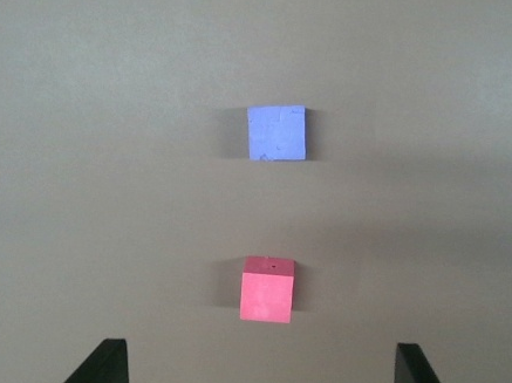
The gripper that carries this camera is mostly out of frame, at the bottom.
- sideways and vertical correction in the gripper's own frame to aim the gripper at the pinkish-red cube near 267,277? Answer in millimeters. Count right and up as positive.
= -17, -62
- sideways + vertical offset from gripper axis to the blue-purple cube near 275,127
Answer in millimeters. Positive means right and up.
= -6, 109
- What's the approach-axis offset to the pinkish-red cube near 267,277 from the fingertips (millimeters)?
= 360
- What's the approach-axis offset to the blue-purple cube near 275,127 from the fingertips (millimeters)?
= 340
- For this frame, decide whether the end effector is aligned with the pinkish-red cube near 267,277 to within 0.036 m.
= no
